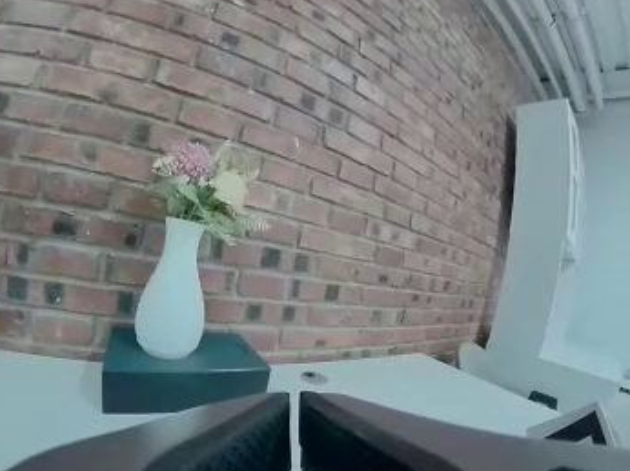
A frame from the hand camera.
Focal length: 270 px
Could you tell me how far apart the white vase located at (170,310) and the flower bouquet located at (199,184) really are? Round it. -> ~18 centimetres
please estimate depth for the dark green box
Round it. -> ~40 centimetres
